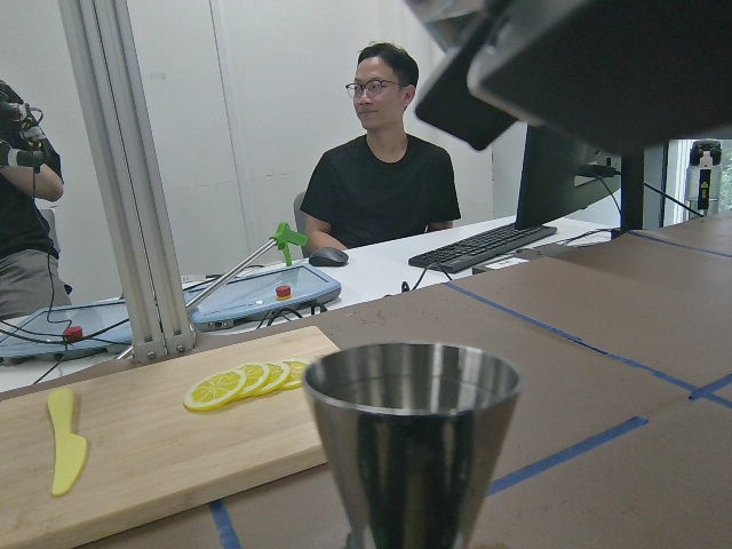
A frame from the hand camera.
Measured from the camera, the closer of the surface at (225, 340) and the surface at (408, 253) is the surface at (225, 340).
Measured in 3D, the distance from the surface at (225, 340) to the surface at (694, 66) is 631 mm.
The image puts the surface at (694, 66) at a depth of 68 mm.
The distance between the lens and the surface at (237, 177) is 2532 mm.
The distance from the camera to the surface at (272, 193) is 2627 mm.
